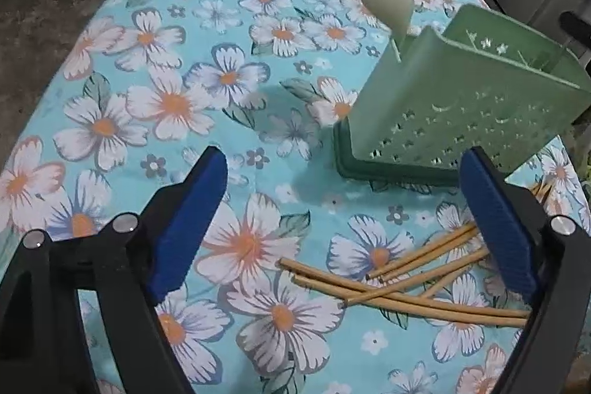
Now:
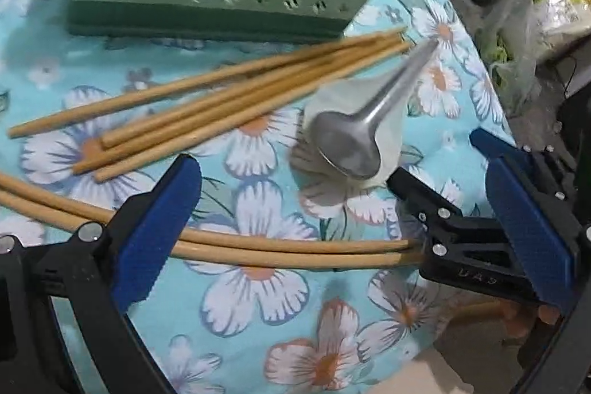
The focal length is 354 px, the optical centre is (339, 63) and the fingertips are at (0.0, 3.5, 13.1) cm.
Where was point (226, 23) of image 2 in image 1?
[444, 176]
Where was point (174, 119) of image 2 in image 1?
[434, 247]
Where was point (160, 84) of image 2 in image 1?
[409, 216]
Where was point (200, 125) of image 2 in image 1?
[444, 249]
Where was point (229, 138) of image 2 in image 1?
[452, 252]
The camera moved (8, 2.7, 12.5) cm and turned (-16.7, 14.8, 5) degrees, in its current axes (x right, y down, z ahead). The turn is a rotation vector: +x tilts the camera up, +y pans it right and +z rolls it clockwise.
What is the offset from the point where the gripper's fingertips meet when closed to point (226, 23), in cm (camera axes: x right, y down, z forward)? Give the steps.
Match in image 1: (444, 176)
Lens distortion: too large to triangulate
Estimated depth: about 19.1 cm
Right of the camera: about -6.3 cm
Down from the camera: about -2.3 cm
From the fingertips = (right, down, depth) - fingertips = (-6.3, -2.3, 19.1) - (0.0, 3.5, 13.1) = (-6.3, -5.8, 6.0) cm
Between the fingers? no
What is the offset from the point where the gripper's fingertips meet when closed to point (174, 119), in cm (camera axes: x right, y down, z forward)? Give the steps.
Match in image 1: (434, 247)
Lens distortion: too large to triangulate
Estimated depth: about 15.1 cm
Right of the camera: about -7.7 cm
Down from the camera: about 2.6 cm
From the fingertips = (right, down, depth) - fingertips = (-7.7, 2.6, 15.1) - (0.0, 3.5, 13.1) = (-7.7, -0.9, 2.0) cm
Between the fingers? no
